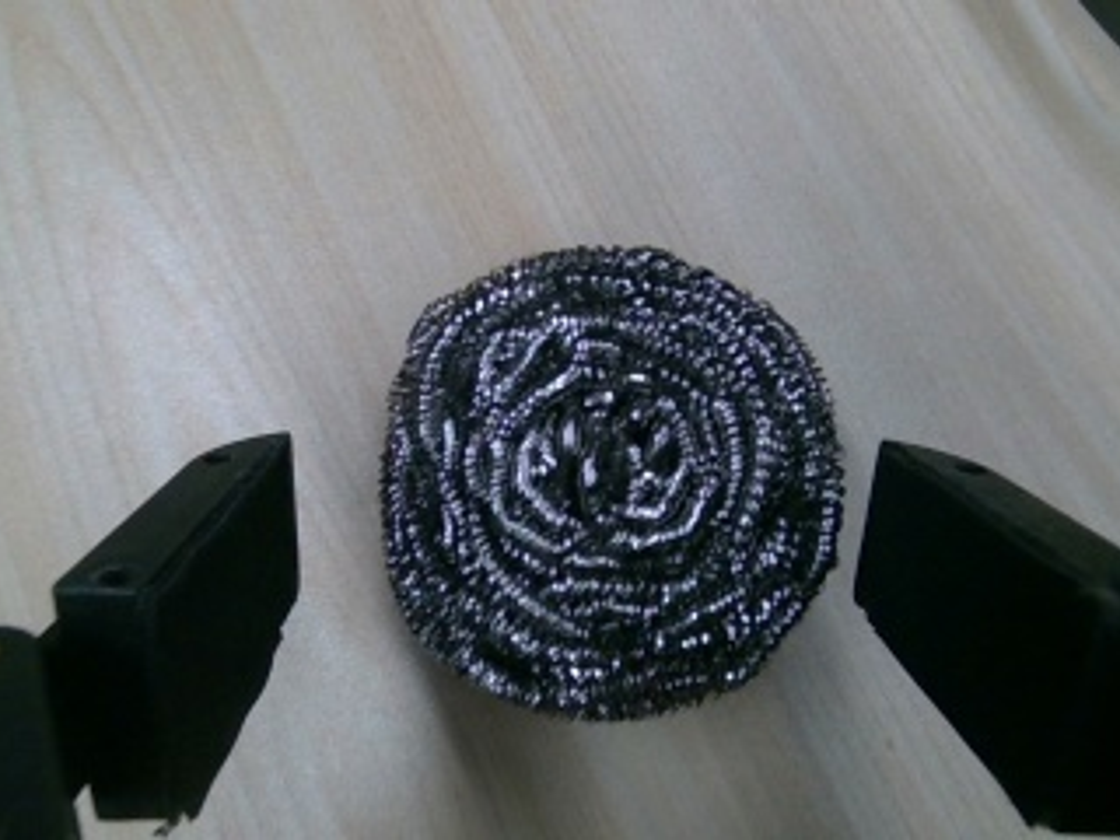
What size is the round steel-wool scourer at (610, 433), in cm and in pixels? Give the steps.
True size ≈ 5.5 cm
Edge pixels: (610, 250), (610, 719)
Size in the image = 719 - 250 = 469 px
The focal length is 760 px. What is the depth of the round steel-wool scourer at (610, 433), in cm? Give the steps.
Distance from the camera = focal length × true size / size in the image = 760 × 5.5 / 469 = 8.9 cm
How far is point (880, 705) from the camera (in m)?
0.117
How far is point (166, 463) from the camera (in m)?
0.127
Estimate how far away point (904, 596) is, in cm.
8.7
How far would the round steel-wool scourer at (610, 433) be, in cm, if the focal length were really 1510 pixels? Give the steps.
Distance from the camera = focal length × true size / size in the image = 1510 × 5.5 / 469 = 17.7 cm
